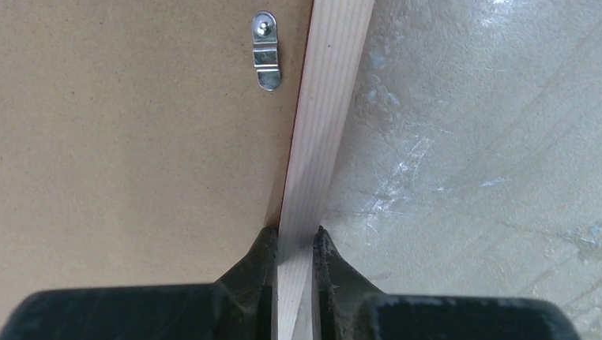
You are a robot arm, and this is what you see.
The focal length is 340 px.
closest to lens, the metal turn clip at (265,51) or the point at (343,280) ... The point at (343,280).
